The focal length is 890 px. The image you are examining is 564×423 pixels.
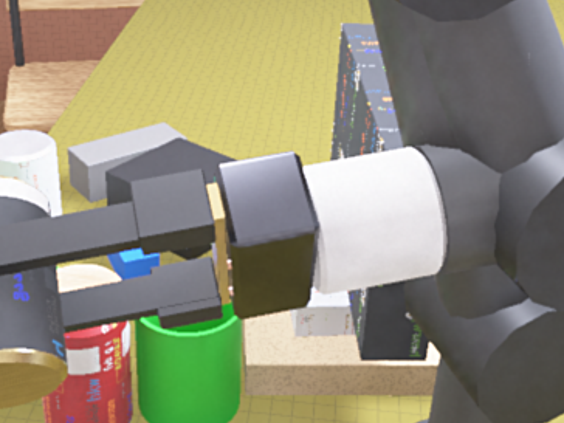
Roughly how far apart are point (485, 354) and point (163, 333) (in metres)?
0.263

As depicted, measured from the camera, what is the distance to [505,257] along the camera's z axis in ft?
1.570

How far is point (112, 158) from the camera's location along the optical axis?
3.516 ft

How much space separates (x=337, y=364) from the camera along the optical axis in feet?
2.583

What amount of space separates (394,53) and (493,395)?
23.5 centimetres

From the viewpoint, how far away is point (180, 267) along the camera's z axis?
0.532m

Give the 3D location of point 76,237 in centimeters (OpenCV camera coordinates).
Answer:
(-10.3, 1.3, 44.1)

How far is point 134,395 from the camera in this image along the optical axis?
0.791 meters

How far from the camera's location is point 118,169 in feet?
3.330

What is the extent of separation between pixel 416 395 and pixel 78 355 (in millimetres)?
313

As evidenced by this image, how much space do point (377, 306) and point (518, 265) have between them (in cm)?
24.8

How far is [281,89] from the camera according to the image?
1419mm

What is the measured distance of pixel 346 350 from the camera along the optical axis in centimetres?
80.3

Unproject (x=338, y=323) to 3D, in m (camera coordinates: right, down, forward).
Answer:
(0.051, 0.102, 0.813)
